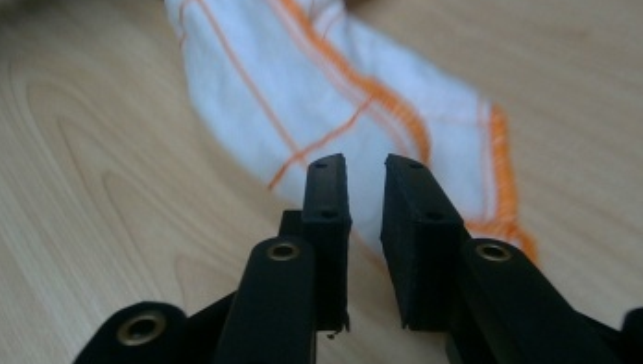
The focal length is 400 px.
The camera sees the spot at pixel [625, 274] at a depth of 14.2 centimeters.
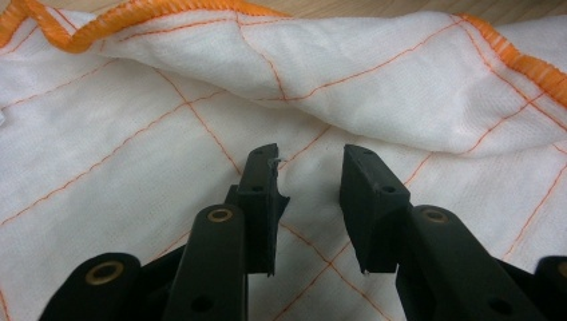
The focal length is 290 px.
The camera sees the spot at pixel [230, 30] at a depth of 9.9 centimeters.
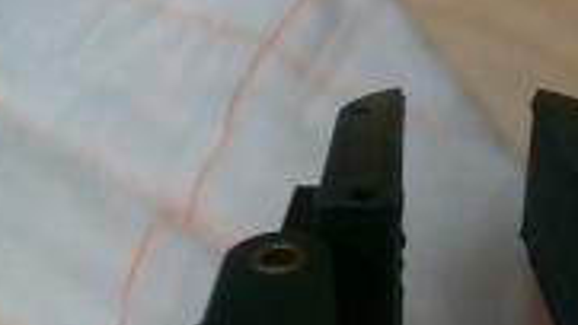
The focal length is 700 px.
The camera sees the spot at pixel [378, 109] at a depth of 9.6 centimeters.
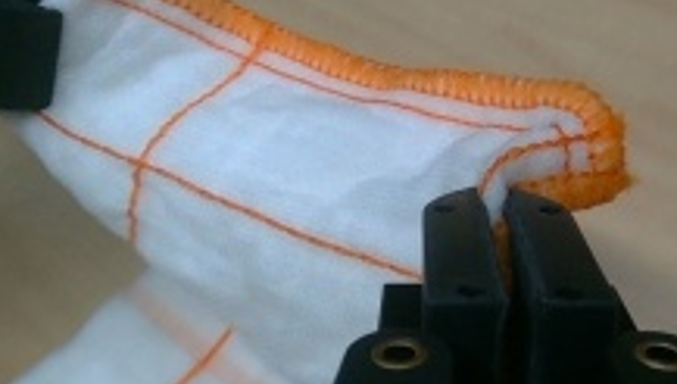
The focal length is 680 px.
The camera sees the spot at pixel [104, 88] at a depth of 15.2 centimeters.
